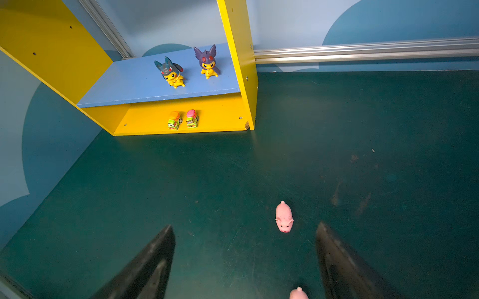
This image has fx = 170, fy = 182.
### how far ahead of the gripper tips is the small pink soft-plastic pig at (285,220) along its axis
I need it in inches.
About 6.3 inches.

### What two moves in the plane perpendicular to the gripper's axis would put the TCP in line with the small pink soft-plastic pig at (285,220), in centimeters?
Right: 8.5 centimeters / down: 18.3 centimeters.

